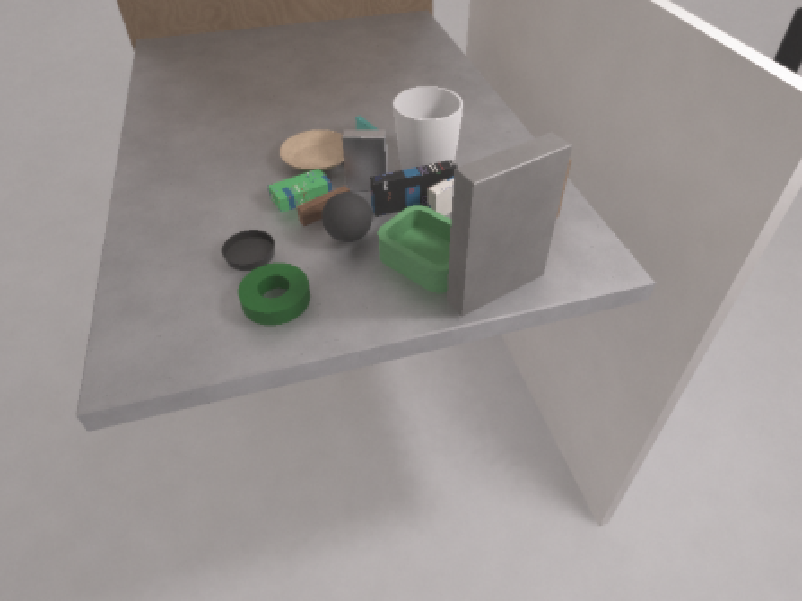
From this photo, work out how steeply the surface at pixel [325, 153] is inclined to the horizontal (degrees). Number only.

2

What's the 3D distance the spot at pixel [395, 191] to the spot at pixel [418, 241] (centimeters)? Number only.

7

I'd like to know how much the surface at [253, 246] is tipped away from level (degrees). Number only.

1

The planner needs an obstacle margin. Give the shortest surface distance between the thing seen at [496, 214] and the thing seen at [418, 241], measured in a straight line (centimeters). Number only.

1

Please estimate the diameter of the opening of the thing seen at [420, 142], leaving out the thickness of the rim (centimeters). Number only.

8

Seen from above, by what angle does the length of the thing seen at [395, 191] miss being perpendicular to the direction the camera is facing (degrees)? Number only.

20

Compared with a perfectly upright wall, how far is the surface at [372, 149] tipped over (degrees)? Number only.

0

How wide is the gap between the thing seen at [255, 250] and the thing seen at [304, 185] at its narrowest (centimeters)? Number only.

5

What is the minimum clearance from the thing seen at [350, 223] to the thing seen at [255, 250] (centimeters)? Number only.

6

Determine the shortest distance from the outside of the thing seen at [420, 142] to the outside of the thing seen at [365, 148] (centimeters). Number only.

2

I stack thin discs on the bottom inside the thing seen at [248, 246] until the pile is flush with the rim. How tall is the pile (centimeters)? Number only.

1

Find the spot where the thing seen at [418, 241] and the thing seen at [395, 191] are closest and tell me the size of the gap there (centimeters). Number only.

3

